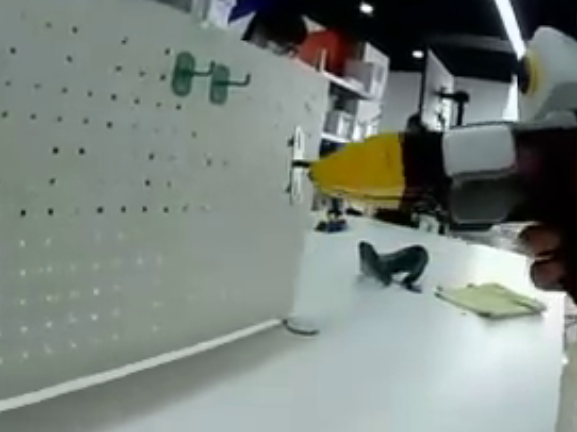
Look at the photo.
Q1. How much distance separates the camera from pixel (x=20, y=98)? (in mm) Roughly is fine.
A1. 301 mm.

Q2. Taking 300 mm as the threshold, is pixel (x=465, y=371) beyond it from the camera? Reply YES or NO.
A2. YES.

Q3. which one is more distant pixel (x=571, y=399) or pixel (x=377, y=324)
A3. Pixel (x=571, y=399).

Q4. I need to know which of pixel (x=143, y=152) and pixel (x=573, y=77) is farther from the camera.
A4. Pixel (x=143, y=152).

